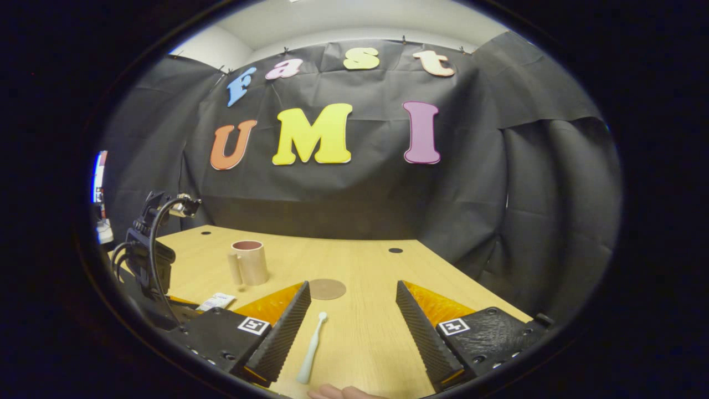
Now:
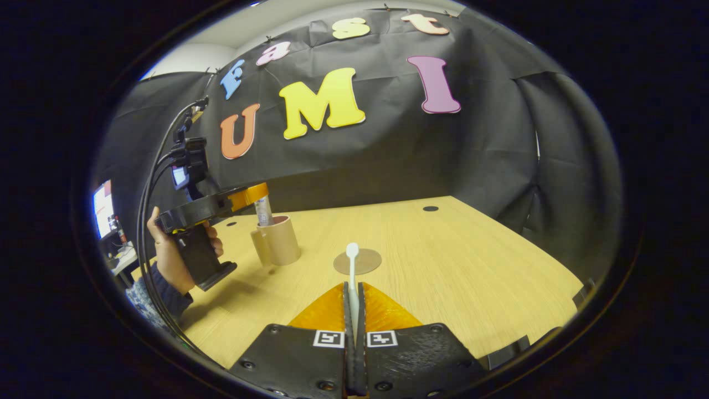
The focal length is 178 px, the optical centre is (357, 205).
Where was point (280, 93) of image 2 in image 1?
[278, 116]
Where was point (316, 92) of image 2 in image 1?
[311, 123]
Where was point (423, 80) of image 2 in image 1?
[411, 128]
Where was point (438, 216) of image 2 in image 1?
[401, 257]
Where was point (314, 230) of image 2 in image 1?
[285, 257]
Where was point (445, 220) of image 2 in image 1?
[407, 262]
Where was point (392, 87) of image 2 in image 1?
[381, 131]
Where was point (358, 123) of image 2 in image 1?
[343, 163]
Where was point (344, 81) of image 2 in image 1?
[339, 117]
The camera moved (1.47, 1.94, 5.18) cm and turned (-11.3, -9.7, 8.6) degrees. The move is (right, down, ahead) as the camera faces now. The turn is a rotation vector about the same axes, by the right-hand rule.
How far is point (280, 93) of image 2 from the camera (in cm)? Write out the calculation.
Match in image 1: (278, 116)
Lens distortion: too large to triangulate
Estimated depth ~ 63.0 cm
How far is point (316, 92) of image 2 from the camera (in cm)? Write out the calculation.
Match in image 1: (311, 123)
Lens distortion: too large to triangulate
Estimated depth ~ 59.4 cm
